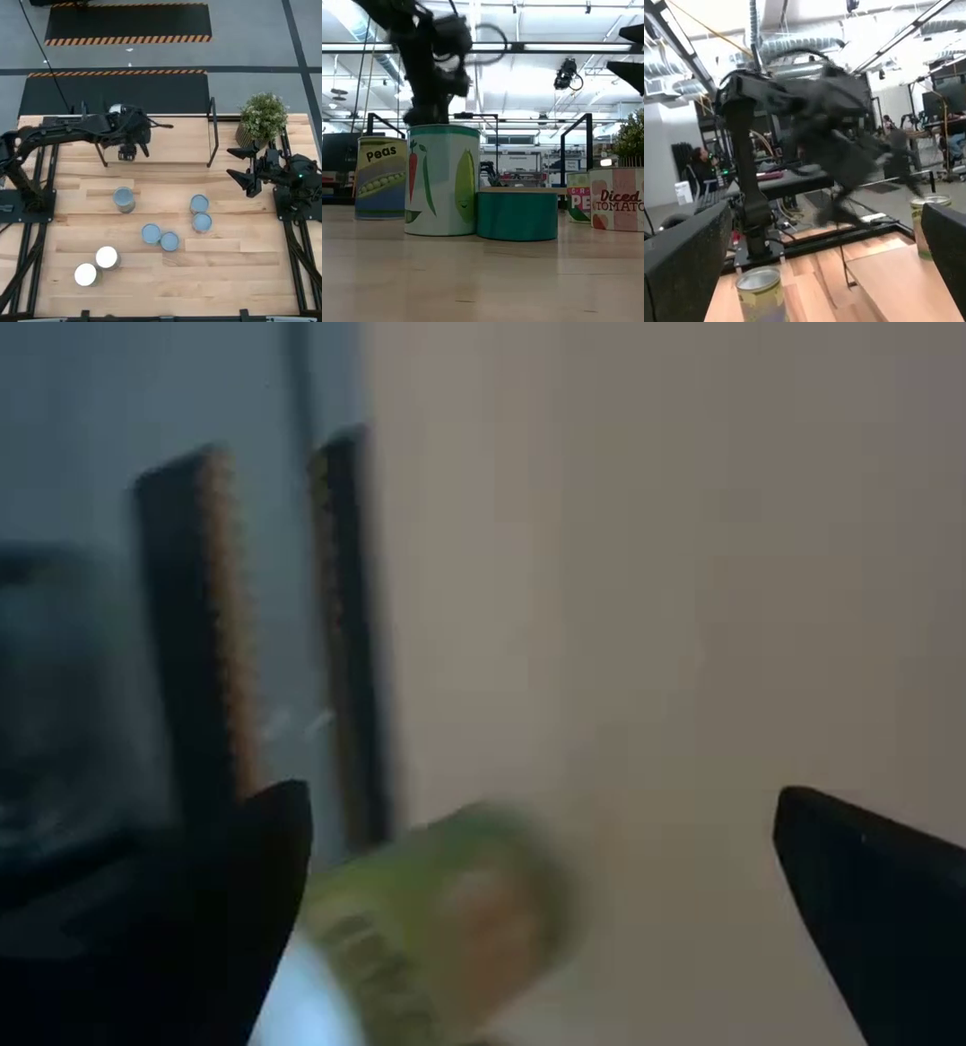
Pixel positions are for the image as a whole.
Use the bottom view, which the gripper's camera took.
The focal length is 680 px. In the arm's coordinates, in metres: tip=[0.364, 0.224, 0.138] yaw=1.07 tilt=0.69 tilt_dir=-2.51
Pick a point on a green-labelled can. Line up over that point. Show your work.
Green-labelled can: pixel (452, 928)
Where the gripper would land: (747, 752)
Offset right in the image ≈ -0.064 m
Offset up in the image ≈ -0.048 m
Image right, in the arm's axes = (cos(yaw), sin(yaw)) = (cos(1.07), sin(1.07)) = (0.480, 0.877)
Image up, in the arm's axes = (-sin(yaw), cos(yaw)) = (-0.877, 0.480)
Move = offset right × image right + offset up × image up = -0.064 × (0.480, 0.877) + (-0.048) × (-0.877, 0.480) = (0.011, -0.079) m
New position = tip + move = (0.364, 0.224) + (0.011, -0.079) = (0.375, 0.145) m
Distance to move = √(0.011² + (-0.079)²) = 0.080 m
Already lined up (within 0.02 m)? 0.080 ≥ 0.02, so no
